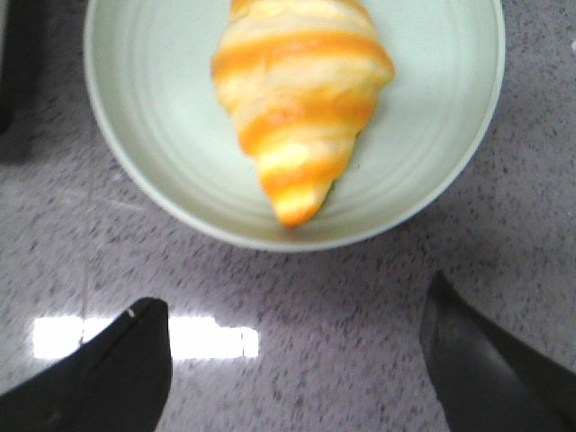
For the plate near (165, 125) versus the bread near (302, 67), the item nearer the tool tip is the bread.
